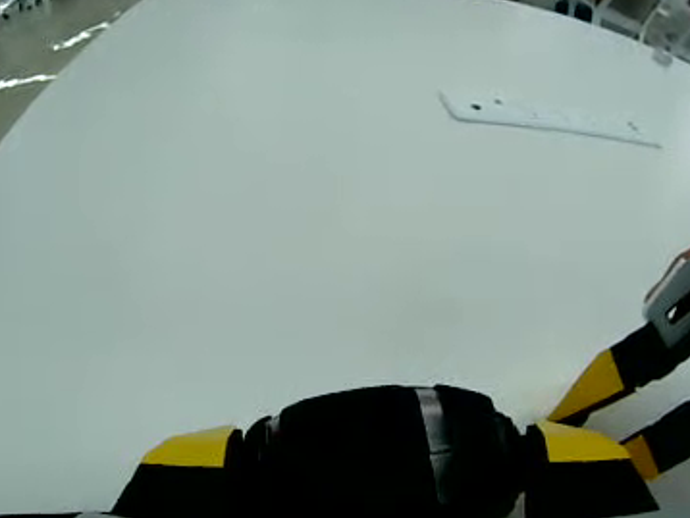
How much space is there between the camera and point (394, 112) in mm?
337

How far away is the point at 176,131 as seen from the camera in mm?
296

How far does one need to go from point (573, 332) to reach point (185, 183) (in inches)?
10.23

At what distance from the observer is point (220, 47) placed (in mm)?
410

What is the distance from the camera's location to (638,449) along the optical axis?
0.400 feet

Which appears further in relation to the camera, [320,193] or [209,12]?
[209,12]

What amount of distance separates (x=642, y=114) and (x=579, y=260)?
0.381 m

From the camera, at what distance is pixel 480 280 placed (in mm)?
226

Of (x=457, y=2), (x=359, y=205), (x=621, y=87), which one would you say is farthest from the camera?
(x=457, y=2)

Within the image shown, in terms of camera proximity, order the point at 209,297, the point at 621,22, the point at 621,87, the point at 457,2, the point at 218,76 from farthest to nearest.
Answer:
1. the point at 621,22
2. the point at 457,2
3. the point at 621,87
4. the point at 218,76
5. the point at 209,297

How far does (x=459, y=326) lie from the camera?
20.5cm

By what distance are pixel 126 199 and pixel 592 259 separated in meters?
0.319

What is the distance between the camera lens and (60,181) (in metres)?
0.251

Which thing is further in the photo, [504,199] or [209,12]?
[209,12]

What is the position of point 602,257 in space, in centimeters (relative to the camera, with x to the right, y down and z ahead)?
(17.9, 0.1, 24.5)

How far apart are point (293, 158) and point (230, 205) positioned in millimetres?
62

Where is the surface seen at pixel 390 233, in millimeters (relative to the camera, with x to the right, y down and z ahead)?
(27, -15, 243)

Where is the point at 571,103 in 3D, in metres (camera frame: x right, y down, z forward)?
(0.267, -0.187, 0.408)

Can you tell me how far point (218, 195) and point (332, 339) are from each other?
0.123m

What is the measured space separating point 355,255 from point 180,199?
0.395 feet

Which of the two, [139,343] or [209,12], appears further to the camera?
[209,12]

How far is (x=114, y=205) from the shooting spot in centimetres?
24.0

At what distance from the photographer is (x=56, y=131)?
0.290 metres
